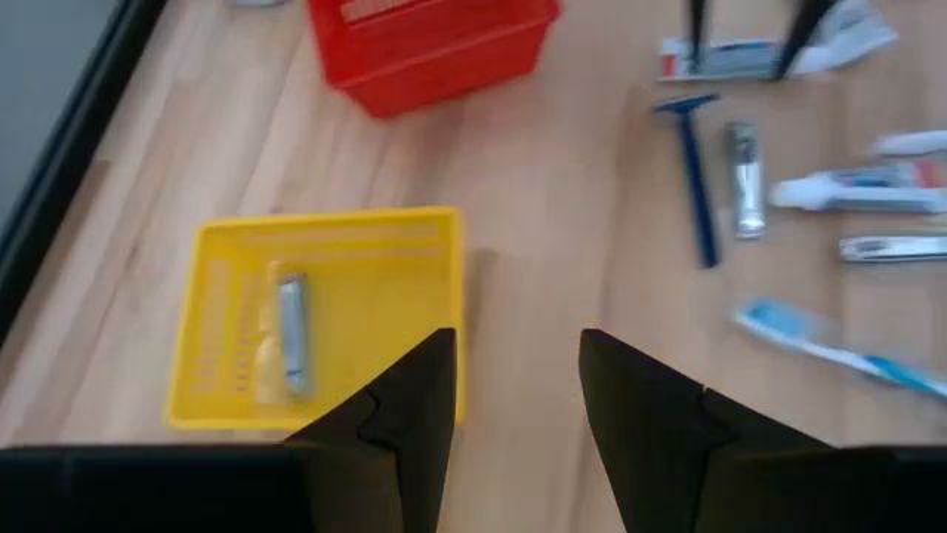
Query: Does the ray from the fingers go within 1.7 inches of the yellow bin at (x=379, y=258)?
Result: no
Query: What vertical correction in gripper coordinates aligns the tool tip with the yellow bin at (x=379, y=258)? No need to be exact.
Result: down by 4 centimeters
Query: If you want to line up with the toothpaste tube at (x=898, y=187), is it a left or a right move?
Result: right
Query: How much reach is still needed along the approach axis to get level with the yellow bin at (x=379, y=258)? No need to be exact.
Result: 19 centimeters
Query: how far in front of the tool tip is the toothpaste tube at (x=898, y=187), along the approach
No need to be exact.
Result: 19 centimeters
